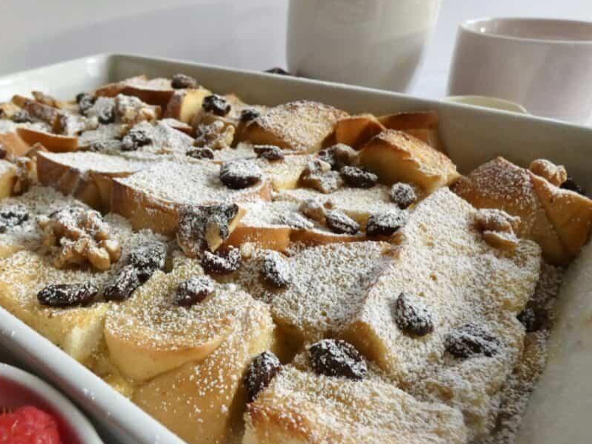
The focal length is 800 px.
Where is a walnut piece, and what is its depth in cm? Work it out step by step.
Position in the image: (79, 238)
Edges: (37, 220), (119, 256)
Size in pixels = √((119 - 37)² + (256 - 220)²) = 90 px
Real size ≈ 2.5 cm
Depth = focal length × real size / size in pixels = 800 × 2.5 / 90 = 22.2 cm
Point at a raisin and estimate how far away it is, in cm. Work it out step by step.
Position in the image: (67, 295)
Edges: (36, 297), (97, 292)
Size in pixels = √((97 - 36)² + (297 - 292)²) = 61 px
Real size ≈ 1.6 cm
Depth = focal length × real size / size in pixels = 800 × 1.6 / 61 = 21.0 cm
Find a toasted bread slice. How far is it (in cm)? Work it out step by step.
Position in the image: (212, 382)
Edges: (176, 433), (266, 306)
Size in pixels = √((266 - 176)² + (433 - 306)²) = 156 px
Real size ≈ 3.7 cm
Depth = focal length × real size / size in pixels = 800 × 3.7 / 156 = 19.0 cm
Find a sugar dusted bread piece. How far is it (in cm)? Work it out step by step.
Position in the image: (451, 304)
Edges: (441, 397), (460, 200)
Size in pixels = √((460 - 441)² + (397 - 200)²) = 198 px
Real size ≈ 5.3 cm
Depth = focal length × real size / size in pixels = 800 × 5.3 / 198 = 21.4 cm
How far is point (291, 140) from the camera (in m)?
0.285
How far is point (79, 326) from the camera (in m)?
0.202
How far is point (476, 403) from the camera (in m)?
0.185
